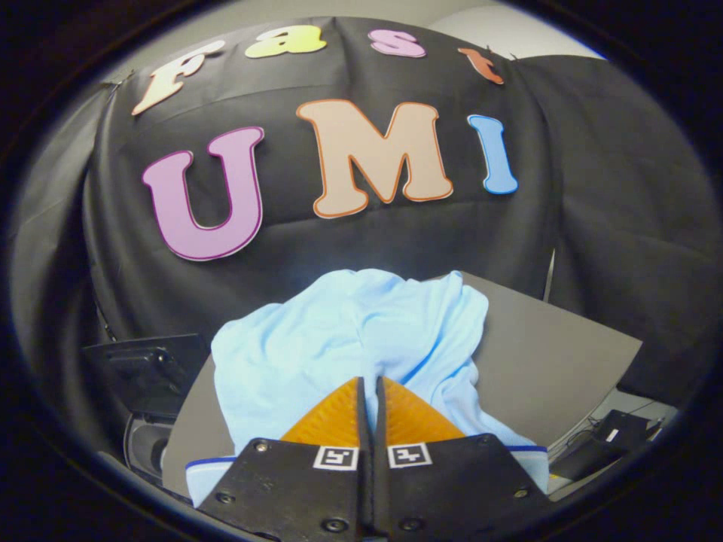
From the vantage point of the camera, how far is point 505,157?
1.824 ft

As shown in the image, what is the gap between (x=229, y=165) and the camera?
401mm

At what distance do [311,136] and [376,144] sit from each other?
5.29 inches

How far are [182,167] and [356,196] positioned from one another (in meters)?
0.397

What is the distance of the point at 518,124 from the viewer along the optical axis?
1.832 feet

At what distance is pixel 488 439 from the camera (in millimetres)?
56

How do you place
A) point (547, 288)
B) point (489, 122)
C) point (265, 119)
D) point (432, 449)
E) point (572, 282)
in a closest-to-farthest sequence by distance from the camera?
point (432, 449), point (265, 119), point (489, 122), point (572, 282), point (547, 288)

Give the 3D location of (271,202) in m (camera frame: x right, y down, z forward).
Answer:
(-0.179, -0.155, 0.450)

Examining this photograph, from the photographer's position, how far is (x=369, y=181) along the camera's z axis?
467mm

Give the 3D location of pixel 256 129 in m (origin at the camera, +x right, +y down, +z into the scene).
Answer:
(-0.217, -0.332, 0.387)

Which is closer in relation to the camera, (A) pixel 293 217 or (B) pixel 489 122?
(A) pixel 293 217

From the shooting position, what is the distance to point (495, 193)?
0.573m

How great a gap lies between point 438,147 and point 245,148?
0.422 m

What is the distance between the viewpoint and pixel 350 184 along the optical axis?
18.09 inches

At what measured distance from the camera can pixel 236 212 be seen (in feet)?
1.452

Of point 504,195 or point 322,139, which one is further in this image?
point 504,195

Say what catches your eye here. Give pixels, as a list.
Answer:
- light blue garment (308, 354)
- grey table (549, 361)
- dark blue hem (206, 461)

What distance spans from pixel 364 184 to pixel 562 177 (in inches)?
33.26
